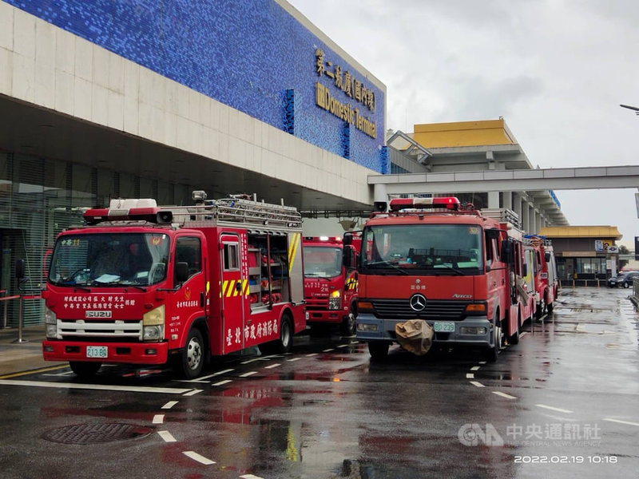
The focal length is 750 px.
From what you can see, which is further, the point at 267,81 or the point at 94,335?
the point at 267,81

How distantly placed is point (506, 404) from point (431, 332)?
12.2ft

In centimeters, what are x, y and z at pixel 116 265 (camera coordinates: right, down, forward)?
(-316, 40, 1173)

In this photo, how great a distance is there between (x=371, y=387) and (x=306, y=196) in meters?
24.6

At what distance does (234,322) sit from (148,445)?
5.79m

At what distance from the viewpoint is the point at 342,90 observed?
4125 cm

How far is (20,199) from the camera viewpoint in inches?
856

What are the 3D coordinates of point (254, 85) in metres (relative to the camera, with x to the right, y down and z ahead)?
(-2.65, -6.30, 30.73)

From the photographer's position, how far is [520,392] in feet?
36.3

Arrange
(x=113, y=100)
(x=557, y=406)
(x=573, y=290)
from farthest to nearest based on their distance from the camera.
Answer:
(x=573, y=290)
(x=113, y=100)
(x=557, y=406)

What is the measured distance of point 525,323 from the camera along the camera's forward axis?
2459 centimetres

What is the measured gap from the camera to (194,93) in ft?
74.8

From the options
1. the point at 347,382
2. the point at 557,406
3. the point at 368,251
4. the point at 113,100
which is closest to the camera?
the point at 557,406

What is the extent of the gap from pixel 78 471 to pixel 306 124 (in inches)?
1205

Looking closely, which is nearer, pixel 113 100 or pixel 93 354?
pixel 93 354

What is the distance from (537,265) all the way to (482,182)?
1211 centimetres

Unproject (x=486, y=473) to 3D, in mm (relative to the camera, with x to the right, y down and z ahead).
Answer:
(1468, 2057, 6613)

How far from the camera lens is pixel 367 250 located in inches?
565

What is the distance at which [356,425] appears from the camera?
340 inches

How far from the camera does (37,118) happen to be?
57.6 feet

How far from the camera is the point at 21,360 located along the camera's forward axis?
14.9 m

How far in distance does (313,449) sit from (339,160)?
28.4 metres

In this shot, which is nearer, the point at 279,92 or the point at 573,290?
the point at 279,92
